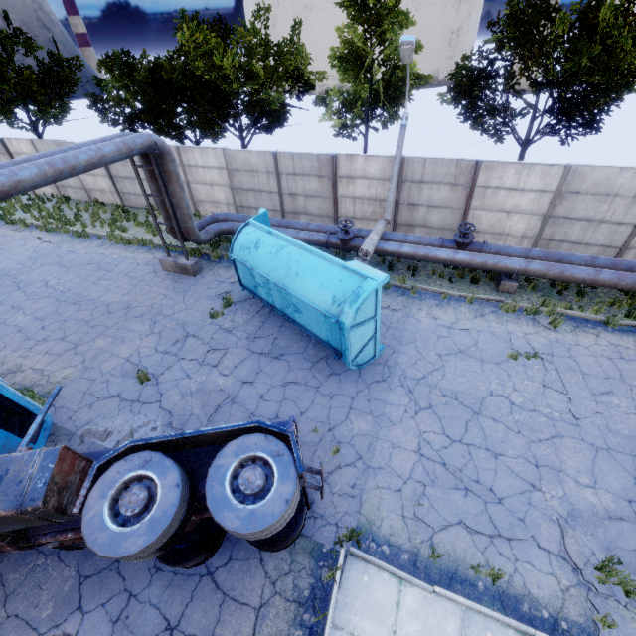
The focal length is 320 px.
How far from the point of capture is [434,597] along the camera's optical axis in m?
5.41

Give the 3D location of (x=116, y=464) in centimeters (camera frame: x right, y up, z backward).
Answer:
(-287, -209, -453)

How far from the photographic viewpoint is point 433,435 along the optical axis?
7.65 metres

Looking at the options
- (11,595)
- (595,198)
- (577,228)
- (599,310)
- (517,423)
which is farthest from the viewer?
(577,228)

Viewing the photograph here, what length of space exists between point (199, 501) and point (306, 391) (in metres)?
4.00

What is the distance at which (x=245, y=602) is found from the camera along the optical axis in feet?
17.9

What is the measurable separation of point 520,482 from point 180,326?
10575mm

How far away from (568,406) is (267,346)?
27.4ft

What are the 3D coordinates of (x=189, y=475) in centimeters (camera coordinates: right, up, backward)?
(-198, -242, -489)

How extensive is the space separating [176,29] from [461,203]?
15853 mm

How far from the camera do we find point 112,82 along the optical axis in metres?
21.7

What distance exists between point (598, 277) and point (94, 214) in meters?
24.6

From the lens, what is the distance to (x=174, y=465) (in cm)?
451

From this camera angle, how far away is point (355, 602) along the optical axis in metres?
5.41

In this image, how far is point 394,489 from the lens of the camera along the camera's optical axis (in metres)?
6.76

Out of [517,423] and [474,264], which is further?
[474,264]

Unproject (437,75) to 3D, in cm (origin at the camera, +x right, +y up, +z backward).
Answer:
(2518, 5110, -6688)

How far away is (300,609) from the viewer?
5367mm

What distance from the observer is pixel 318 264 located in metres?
8.84

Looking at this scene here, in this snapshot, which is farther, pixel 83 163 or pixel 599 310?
pixel 599 310

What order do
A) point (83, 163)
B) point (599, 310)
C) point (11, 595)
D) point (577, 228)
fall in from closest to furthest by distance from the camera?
1. point (11, 595)
2. point (83, 163)
3. point (599, 310)
4. point (577, 228)

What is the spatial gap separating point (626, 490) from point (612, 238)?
9888mm

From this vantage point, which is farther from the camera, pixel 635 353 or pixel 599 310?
pixel 599 310
